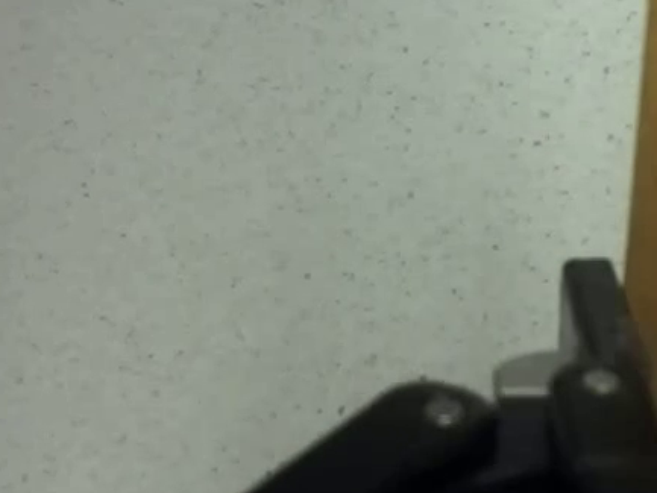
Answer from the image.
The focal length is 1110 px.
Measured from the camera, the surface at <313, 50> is 39.7 centimetres away.
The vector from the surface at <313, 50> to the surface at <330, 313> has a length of 9.6 centimetres.
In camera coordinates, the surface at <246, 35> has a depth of 41.0 centimetres.
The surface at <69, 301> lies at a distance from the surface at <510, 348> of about 16.6 centimetres.
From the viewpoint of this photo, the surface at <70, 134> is 43.2 centimetres away.
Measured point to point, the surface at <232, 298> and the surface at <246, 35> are 9.8 centimetres apart.
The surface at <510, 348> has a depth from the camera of 34.2 centimetres.
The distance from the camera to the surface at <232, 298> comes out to 38.7 centimetres.
